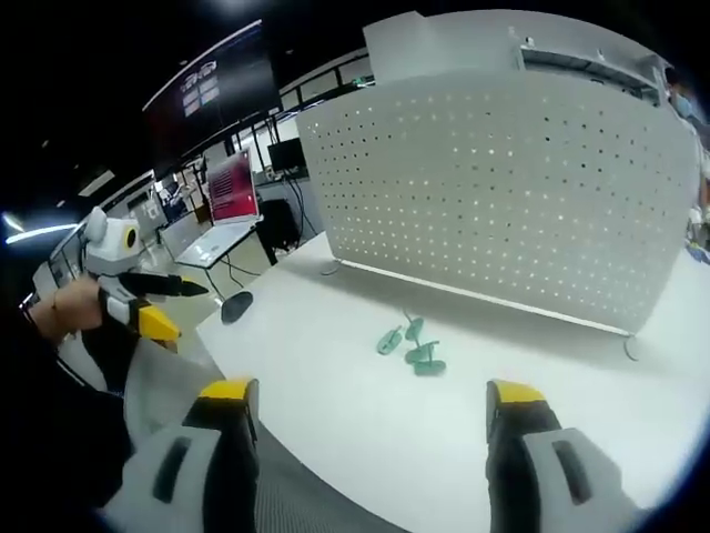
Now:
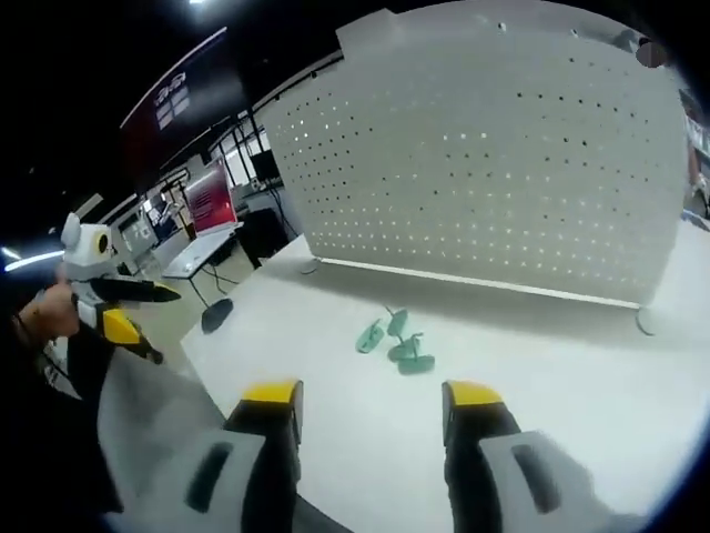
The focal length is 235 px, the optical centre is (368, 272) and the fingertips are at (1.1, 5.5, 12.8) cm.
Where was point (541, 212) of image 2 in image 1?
[553, 231]
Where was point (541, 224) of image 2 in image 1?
[552, 241]
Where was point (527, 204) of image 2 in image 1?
[539, 222]
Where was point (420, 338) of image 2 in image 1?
[436, 345]
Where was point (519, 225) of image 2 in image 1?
[530, 241]
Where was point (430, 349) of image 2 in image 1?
[442, 355]
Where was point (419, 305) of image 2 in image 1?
[434, 315]
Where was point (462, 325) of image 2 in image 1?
[472, 337]
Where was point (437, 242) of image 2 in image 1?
[453, 256]
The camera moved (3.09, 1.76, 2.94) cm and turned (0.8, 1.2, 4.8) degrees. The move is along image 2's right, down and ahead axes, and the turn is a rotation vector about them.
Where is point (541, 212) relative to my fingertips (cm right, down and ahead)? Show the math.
Match in image 1: (553, 231)
Lens distortion: too large to triangulate
Depth by eye ≈ 22.9 cm
Right of the camera ≈ 21.7 cm
Down from the camera ≈ -7.5 cm
Offset = (right, down, depth) − fingertips = (21.7, -7.5, 22.9) − (1.1, 5.5, 12.8) = (20.6, -13.0, 10.1) cm
Between the fingers? no
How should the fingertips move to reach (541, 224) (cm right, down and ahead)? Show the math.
Match in image 1: (552, 241)
Lens distortion: too large to triangulate
Depth by eye ≈ 23.8 cm
Right of the camera ≈ 22.2 cm
Down from the camera ≈ -6.2 cm
Offset = (right, down, depth) − fingertips = (22.2, -6.2, 23.8) − (1.1, 5.5, 12.8) = (21.1, -11.7, 11.0) cm
Between the fingers? no
